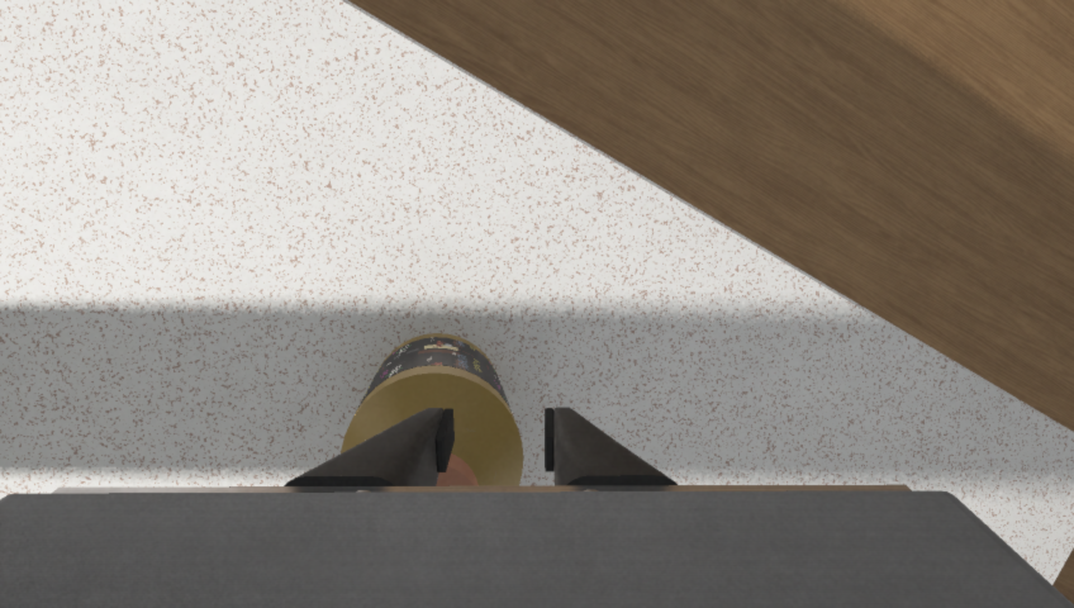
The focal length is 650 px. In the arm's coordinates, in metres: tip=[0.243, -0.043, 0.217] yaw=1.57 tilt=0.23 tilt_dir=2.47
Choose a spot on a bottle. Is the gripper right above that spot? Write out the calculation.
Bottle: at (446, 385)
Spot straight below the gripper: (469, 321)
Offset right in the image ~ -0.012 m
Offset up in the image ~ -0.010 m
Image right, in the arm's axes = (cos(yaw), sin(yaw)) = (cos(1.57), sin(1.57)) = (0.001, 1.000)
Image up, in the arm's axes = (-sin(yaw), cos(yaw)) = (-1.000, 0.001)
Move = offset right * image right + offset up * image up = -0.012 * (0.001, 1.000) + (-0.010) * (-1.000, 0.001) = (0.010, -0.012) m
New position = tip + move = (0.243, -0.043) + (0.010, -0.012) = (0.253, -0.055) m
Length of the move = sqrt(0.010**2 + (-0.012)**2) = 0.016 m
Lined up (within 0.02 m)? 0.016 < 0.02, so yes
